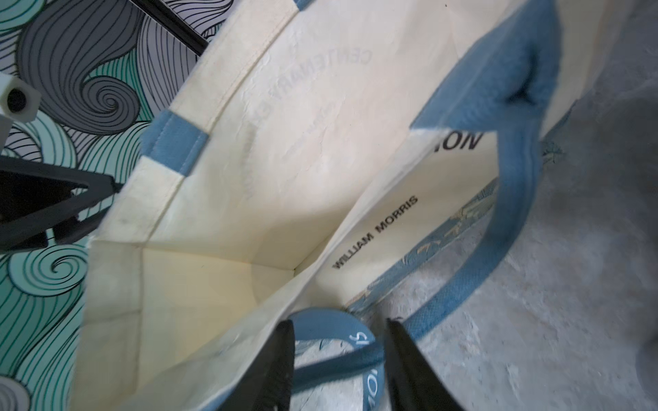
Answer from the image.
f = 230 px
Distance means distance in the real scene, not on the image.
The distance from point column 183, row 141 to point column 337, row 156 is 134 mm.
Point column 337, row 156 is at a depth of 238 mm.
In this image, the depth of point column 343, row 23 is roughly 167 mm.
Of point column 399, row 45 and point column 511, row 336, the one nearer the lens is point column 399, row 45.
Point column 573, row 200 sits 214 mm from the camera.
